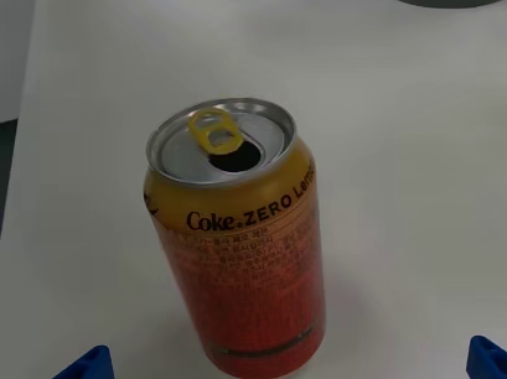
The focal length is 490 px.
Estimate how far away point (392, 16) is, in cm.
56.7
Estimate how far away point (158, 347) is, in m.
0.253
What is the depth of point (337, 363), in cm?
24.0
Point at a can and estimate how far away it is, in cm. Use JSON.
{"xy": [234, 206], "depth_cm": 16.2}
